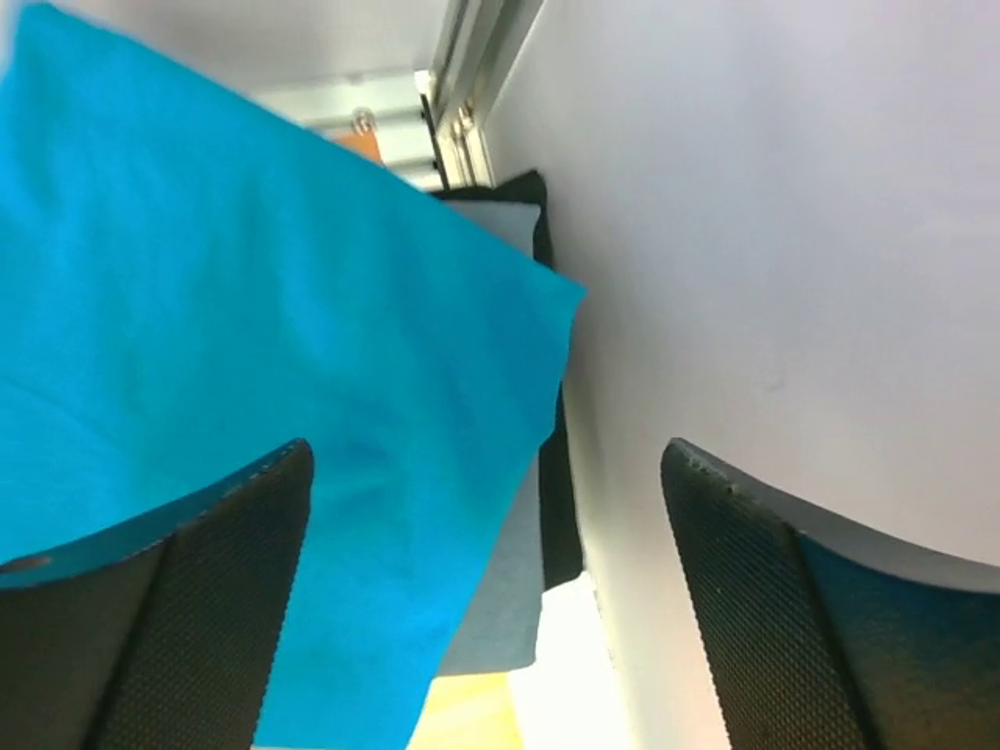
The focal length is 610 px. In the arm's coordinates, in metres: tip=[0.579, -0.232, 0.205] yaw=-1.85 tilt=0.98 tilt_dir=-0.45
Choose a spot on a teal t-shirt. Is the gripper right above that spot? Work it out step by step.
Teal t-shirt: at (235, 311)
Where the gripper would land: (450, 448)
Error right in the picture ≈ -0.068 m
Error up in the picture ≈ 0.043 m
Picture right, in the arm's axes = (cos(yaw), sin(yaw)) = (cos(-1.85), sin(-1.85)) = (-0.276, -0.961)
Picture up, in the arm's axes = (-sin(yaw), cos(yaw)) = (0.961, -0.276)
Move = error right × picture right + error up × picture up = -0.068 × (-0.276, -0.961) + 0.043 × (0.961, -0.276) = (0.060, 0.053) m
Goal = tip + move = (0.579, -0.232) + (0.060, 0.053) = (0.639, -0.179) m
Length of the move = √(0.060² + 0.053²) = 0.080 m
Lined up (within 0.02 m)? 0.080 ≥ 0.02, so no
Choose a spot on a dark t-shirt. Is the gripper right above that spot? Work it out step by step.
Dark t-shirt: at (558, 499)
Where the gripper would land: (450, 448)
Error right in the picture ≈ 0.079 m
Error up in the picture ≈ -0.030 m
Picture right, in the arm's axes = (cos(yaw), sin(yaw)) = (cos(-1.85), sin(-1.85)) = (-0.276, -0.961)
Picture up, in the arm's axes = (-sin(yaw), cos(yaw)) = (0.961, -0.276)
Move = error right × picture right + error up × picture up = 0.079 × (-0.276, -0.961) + (-0.030) × (0.961, -0.276) = (-0.051, -0.068) m
Goal = tip + move = (0.579, -0.232) + (-0.051, -0.068) = (0.528, -0.300) m
Length of the move = √((-0.051)² + (-0.068)²) = 0.085 m
Lined up (within 0.02 m)? 0.085 ≥ 0.02, so no
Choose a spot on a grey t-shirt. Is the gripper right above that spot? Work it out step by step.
Grey t-shirt: at (500, 610)
Where the gripper would land: (450, 448)
Error right in the picture ≈ 0.028 m
Error up in the picture ≈ -0.064 m
Picture right, in the arm's axes = (cos(yaw), sin(yaw)) = (cos(-1.85), sin(-1.85)) = (-0.276, -0.961)
Picture up, in the arm's axes = (-sin(yaw), cos(yaw)) = (0.961, -0.276)
Move = error right × picture right + error up × picture up = 0.028 × (-0.276, -0.961) + (-0.064) × (0.961, -0.276) = (-0.069, -0.009) m
Goal = tip + move = (0.579, -0.232) + (-0.069, -0.009) = (0.510, -0.241) m
Length of the move = √((-0.069)² + (-0.009)²) = 0.070 m
Lined up (within 0.02 m)? 0.070 ≥ 0.02, so no
